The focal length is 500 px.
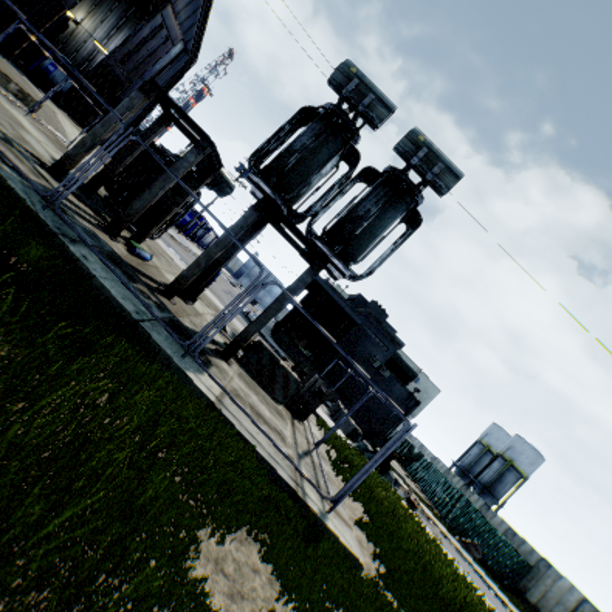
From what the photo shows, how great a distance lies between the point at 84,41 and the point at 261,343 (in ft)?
131

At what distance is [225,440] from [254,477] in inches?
27.0

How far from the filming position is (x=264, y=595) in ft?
16.1

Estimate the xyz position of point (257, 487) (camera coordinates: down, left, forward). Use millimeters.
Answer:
(2365, 654, 6782)

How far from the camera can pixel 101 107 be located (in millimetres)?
35531

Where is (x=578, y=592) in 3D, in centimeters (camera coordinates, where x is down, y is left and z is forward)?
(1774, -1699, 3373)

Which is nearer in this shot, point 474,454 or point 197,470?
point 197,470

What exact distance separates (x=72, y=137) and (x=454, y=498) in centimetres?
3629

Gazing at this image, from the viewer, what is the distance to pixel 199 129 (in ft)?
41.5

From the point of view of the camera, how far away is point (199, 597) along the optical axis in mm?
4005

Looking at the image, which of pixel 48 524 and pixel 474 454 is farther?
pixel 474 454

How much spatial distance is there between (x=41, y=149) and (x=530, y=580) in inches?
1598

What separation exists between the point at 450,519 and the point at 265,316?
103ft

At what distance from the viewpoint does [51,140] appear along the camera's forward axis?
730 inches

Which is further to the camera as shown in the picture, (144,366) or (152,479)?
(144,366)

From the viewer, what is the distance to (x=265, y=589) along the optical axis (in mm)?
5022

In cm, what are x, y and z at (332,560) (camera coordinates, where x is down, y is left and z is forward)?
(354, -35, 737)

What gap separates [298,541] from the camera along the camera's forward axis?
265 inches

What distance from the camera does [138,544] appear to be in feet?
11.6

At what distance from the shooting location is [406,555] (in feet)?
35.5

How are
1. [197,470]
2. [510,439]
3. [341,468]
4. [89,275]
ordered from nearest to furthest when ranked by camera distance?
[197,470], [89,275], [341,468], [510,439]

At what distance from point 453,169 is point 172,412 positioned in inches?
362

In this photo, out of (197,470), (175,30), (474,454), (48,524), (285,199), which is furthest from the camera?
(474,454)
